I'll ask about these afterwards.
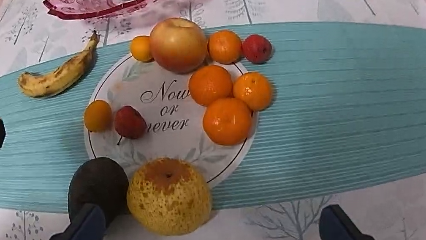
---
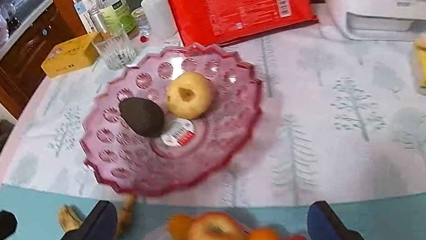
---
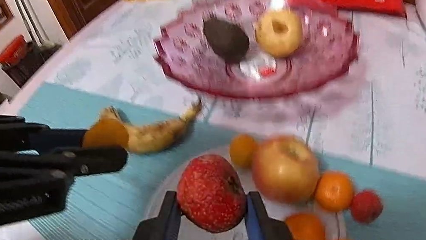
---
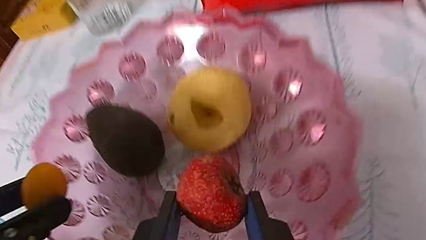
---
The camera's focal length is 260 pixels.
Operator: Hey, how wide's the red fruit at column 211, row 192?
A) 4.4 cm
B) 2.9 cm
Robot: B
